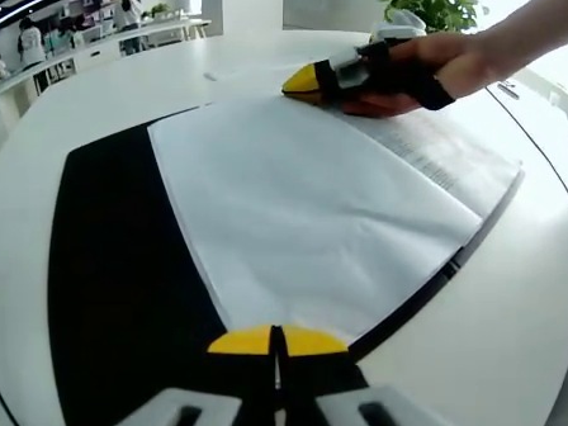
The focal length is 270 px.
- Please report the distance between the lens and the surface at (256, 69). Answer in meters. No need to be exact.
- Approximately 0.45m.
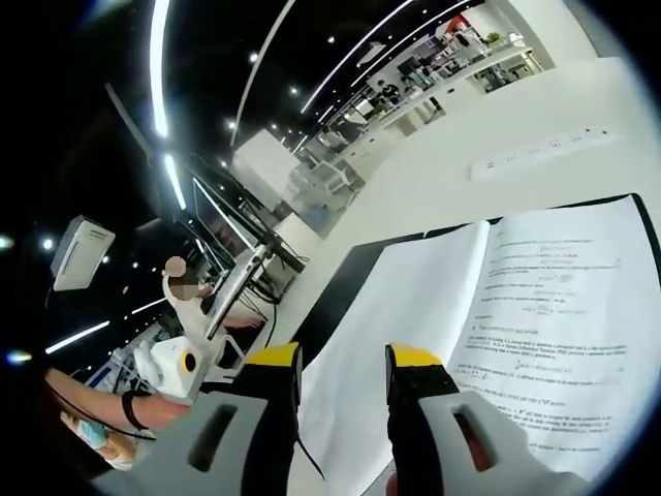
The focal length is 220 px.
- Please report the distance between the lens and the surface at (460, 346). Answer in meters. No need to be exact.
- Approximately 0.14m.
